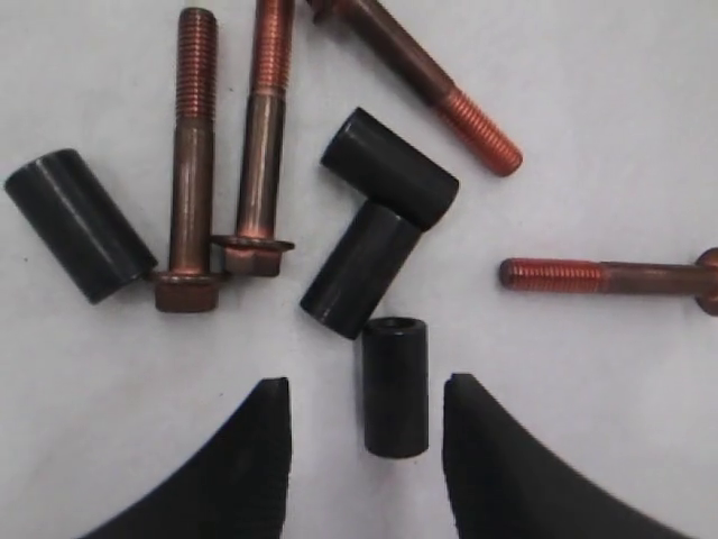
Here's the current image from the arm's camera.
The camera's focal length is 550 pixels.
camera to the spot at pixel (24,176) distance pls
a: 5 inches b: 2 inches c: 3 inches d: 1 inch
a
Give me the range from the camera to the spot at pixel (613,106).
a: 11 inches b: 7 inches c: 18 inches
b
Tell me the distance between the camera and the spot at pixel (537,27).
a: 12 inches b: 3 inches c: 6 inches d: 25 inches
c
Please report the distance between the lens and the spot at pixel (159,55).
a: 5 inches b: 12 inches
a
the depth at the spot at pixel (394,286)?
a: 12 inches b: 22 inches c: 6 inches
c
